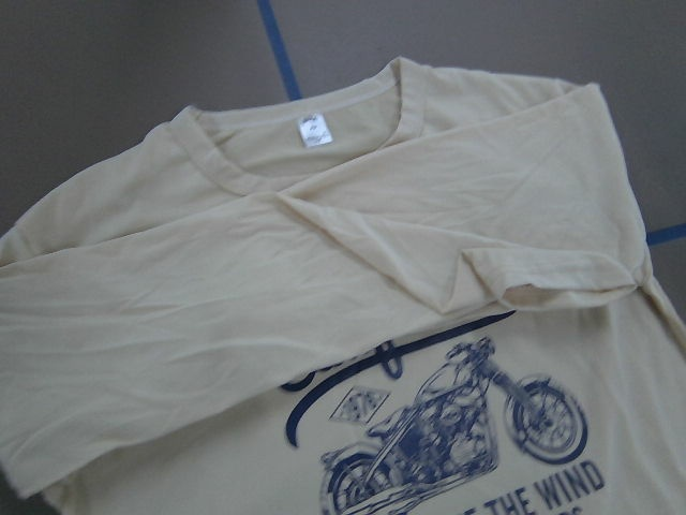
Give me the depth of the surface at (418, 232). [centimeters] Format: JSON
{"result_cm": 34.5}
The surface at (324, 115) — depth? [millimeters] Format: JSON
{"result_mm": 369}
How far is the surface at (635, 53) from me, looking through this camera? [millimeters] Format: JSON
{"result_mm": 431}
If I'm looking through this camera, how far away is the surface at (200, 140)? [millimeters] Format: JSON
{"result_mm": 348}
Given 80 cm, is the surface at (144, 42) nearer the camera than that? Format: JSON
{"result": true}
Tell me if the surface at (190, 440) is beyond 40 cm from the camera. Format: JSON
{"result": false}
